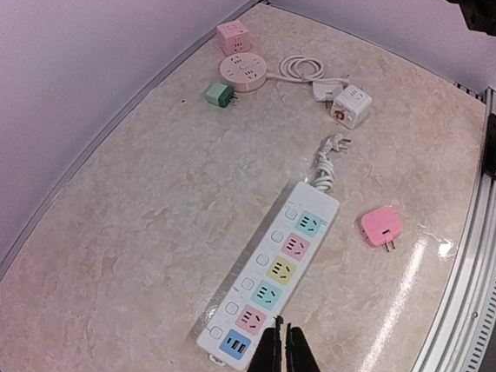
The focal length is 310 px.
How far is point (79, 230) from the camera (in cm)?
47.2
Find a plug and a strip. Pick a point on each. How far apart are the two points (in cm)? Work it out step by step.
Plug: at (380, 227), depth ≈ 48.5 cm
Strip: at (269, 281), depth ≈ 42.4 cm
Gap in the image plane ≈ 19.3 cm
Depth gap = 48.5 - 42.4 = 6.1 cm
Straight-line distance = sqrt(gap in the image plane^2 + depth gap^2) = sqrt(19.3^2 + 6.1^2) = 20.2 cm
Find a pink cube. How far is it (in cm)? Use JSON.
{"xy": [234, 37], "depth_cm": 63.9}
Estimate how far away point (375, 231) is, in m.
0.482
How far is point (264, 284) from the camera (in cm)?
42.1
